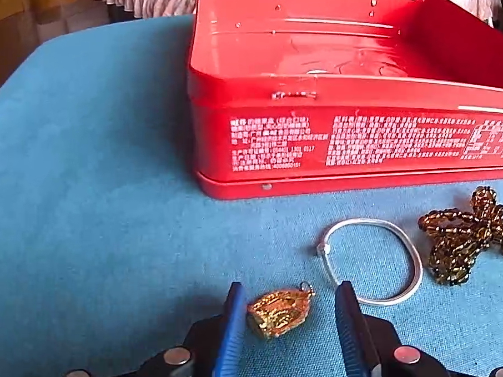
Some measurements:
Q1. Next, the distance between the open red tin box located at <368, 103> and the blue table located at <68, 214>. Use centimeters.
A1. roughly 15.7 centimeters

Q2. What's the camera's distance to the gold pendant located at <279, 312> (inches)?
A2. roughly 5.0 inches

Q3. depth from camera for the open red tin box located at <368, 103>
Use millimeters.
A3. roughly 137 millimeters

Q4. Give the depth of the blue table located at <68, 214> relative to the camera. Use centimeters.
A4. roughly 15.2 centimeters

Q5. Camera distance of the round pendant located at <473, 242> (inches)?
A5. roughly 5.7 inches

